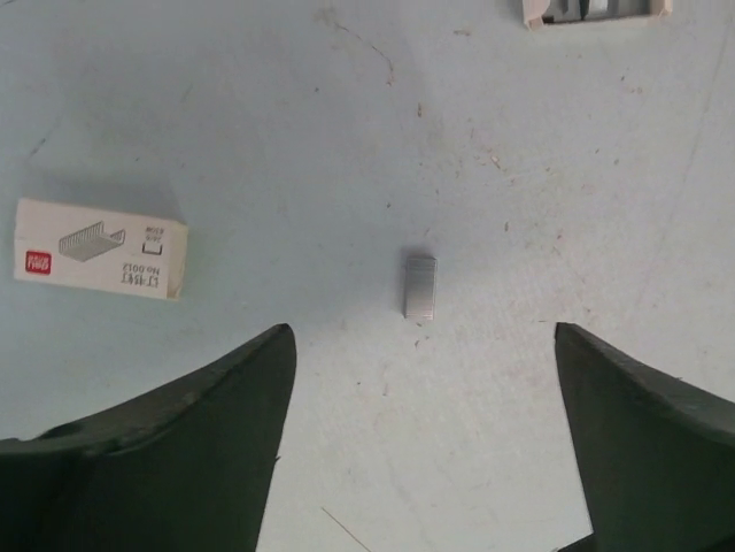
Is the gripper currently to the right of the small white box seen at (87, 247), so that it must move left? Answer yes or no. Yes
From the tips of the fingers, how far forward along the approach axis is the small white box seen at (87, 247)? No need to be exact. 4 cm
